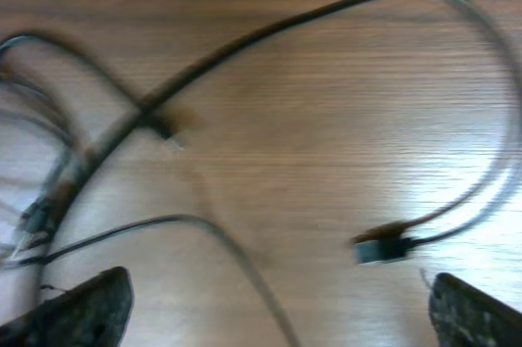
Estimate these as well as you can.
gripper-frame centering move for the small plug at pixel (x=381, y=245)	5.6cm right; 4.5cm down
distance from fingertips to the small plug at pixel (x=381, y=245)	10.6cm
